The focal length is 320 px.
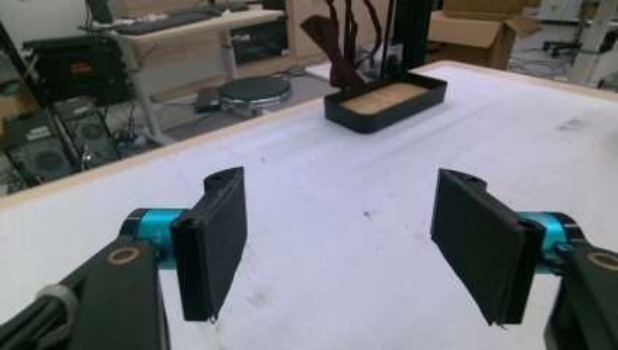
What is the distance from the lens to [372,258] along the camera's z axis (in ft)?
0.849

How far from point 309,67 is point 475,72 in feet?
7.923

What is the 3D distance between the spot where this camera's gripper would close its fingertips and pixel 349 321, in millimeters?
138

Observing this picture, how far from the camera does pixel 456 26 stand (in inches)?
73.62

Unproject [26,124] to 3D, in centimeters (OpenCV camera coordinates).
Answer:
(-114.1, -20.3, 126.9)

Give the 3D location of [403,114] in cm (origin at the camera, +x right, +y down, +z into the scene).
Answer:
(13.9, -8.9, 46.8)

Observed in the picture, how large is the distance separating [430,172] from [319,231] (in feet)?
0.504

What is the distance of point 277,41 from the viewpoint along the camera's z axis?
2.787m

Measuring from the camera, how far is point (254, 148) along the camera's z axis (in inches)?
16.72

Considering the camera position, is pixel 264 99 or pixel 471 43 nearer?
pixel 264 99

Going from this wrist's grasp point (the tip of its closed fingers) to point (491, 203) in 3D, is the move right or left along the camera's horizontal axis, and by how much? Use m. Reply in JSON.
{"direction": "right", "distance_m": 0.036}

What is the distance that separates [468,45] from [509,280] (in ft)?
7.092

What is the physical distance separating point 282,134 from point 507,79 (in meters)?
0.462

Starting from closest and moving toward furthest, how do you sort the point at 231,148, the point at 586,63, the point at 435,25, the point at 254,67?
the point at 231,148, the point at 586,63, the point at 435,25, the point at 254,67

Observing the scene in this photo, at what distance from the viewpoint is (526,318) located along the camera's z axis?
0.211 meters

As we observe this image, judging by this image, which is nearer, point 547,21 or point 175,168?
point 175,168

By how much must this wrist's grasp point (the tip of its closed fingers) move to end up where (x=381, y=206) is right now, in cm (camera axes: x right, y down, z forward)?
(6.1, 2.4, 19.9)

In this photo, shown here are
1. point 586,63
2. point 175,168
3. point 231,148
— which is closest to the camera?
point 175,168

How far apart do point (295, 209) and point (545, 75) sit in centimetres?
301.1

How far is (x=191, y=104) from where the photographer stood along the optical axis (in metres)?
2.329

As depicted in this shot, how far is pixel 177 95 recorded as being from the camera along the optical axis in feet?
8.000

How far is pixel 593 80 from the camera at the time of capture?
5.578 ft

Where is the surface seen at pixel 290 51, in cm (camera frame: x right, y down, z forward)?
(-16.8, -112.2, 287.8)

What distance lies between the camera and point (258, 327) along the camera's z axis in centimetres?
21.4

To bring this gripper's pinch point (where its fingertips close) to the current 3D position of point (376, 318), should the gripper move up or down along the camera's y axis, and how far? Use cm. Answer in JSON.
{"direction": "down", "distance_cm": 9.1}

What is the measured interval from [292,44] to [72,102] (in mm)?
1867

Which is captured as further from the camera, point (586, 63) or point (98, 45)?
point (98, 45)
